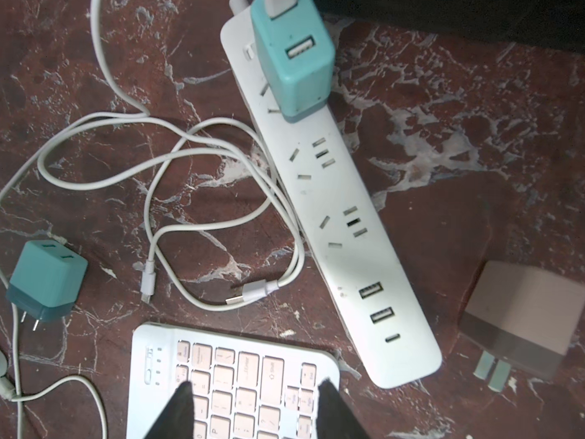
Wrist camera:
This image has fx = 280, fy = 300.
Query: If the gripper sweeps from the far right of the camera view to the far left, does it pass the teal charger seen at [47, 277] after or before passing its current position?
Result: After
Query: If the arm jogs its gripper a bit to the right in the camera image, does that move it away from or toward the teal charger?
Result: Away from
